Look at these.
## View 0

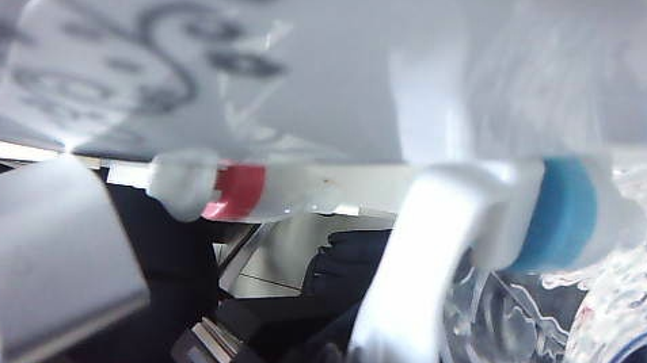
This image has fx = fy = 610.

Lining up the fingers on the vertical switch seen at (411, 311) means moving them 11 mm to the right and 7 mm up.
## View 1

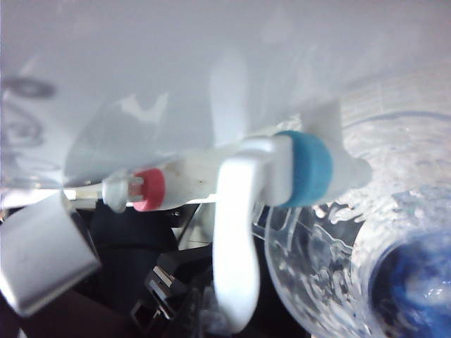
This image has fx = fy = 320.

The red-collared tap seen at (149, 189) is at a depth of 179 mm.
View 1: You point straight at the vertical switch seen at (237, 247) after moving 11 mm to the right and 20 mm up.
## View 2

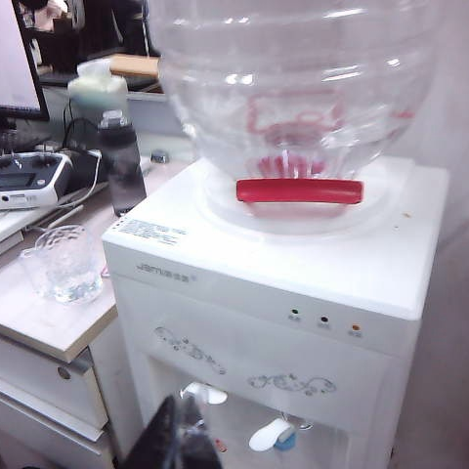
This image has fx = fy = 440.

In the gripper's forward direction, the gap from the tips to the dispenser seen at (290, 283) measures 223 mm.
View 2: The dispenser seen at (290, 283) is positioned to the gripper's right.
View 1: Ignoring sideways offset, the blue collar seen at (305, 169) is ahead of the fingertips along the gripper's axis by 19 mm.
